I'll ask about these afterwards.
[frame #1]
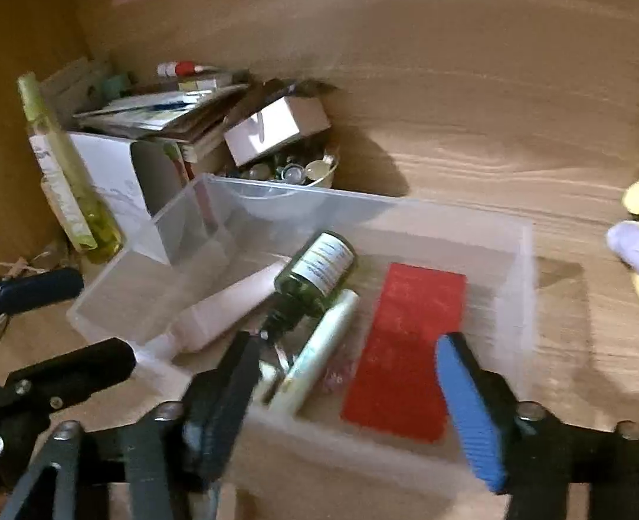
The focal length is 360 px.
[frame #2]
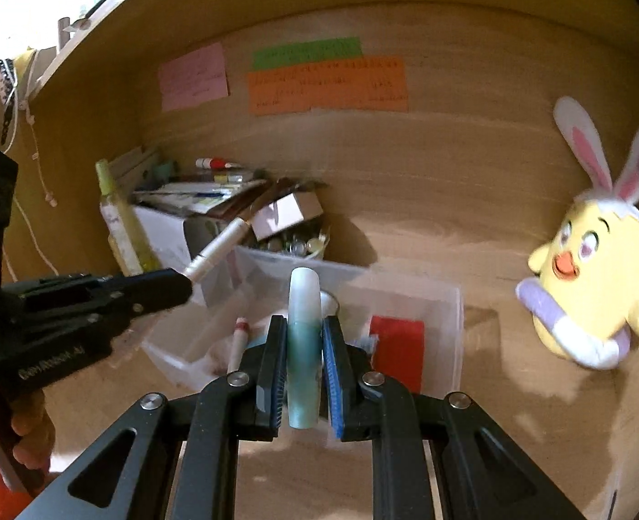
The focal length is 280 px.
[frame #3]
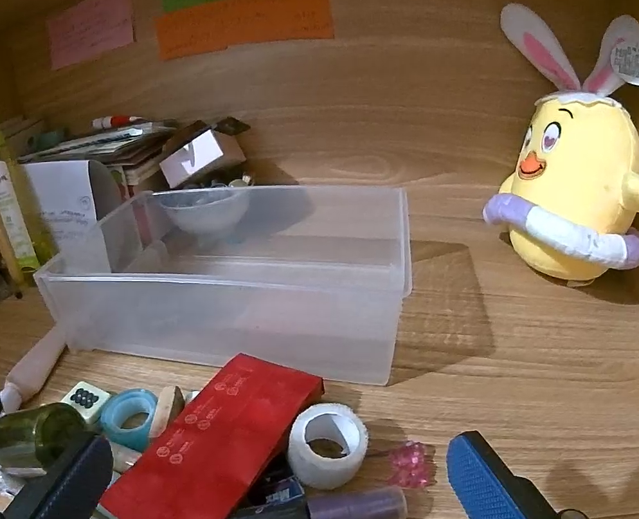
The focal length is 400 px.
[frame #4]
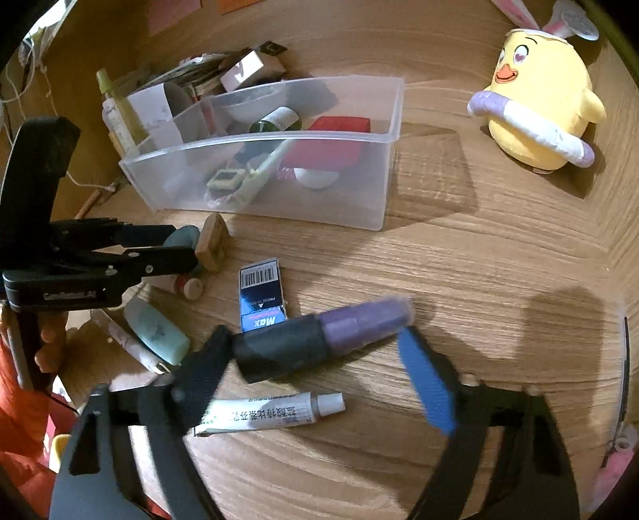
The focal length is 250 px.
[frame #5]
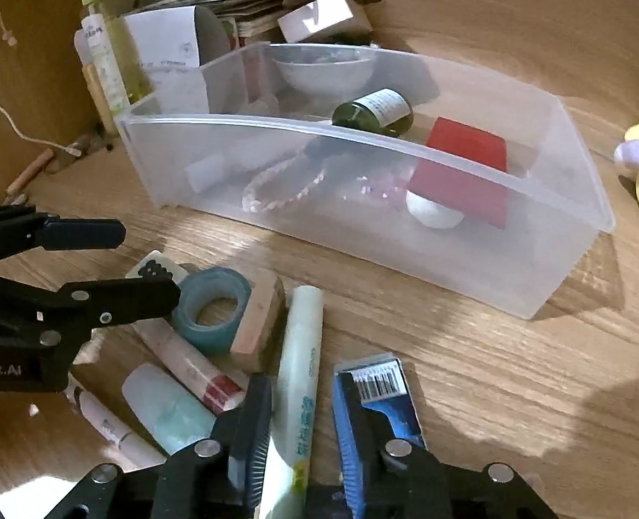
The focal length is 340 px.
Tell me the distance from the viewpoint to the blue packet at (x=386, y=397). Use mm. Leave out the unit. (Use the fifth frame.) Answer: 122
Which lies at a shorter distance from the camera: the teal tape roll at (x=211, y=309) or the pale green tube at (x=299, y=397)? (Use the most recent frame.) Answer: pale green tube
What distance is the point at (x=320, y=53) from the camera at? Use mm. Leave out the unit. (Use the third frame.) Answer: 396
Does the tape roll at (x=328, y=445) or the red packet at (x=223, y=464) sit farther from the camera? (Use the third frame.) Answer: tape roll
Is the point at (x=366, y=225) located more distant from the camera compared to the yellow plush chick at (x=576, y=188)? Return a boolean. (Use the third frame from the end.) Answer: true
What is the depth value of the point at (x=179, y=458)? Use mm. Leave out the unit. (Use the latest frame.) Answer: 62
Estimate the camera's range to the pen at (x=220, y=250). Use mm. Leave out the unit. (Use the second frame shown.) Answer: 180
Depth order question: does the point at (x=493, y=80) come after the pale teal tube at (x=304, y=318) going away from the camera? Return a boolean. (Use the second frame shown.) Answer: true
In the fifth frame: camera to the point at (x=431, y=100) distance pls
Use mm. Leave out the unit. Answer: 237
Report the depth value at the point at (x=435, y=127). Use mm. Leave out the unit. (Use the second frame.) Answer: 275
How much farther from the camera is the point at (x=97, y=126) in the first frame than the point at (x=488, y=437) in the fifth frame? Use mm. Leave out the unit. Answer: 191
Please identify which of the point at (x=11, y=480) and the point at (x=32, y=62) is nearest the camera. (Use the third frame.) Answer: point at (x=11, y=480)
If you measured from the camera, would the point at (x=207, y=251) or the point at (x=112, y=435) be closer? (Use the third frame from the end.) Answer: point at (x=112, y=435)
